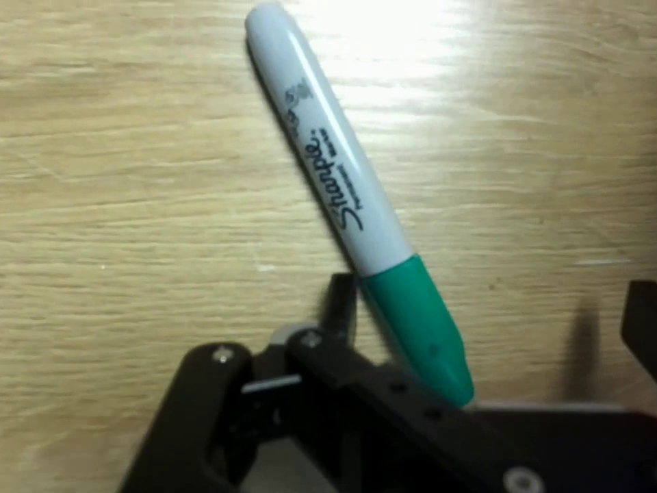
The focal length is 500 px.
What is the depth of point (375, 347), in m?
0.176
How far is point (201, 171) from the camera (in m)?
0.163
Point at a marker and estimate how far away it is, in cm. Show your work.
Position in the image: (408, 305)
Opposite edges: (331, 220), (384, 192)
Size in the image = √((384 - 331)² + (220 - 192)²) = 60 px
Real size ≈ 1.9 cm
Distance from the camera = focal length · real size / size in the image = 500 · 1.9 / 60 = 15.8 cm
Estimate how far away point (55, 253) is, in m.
0.158
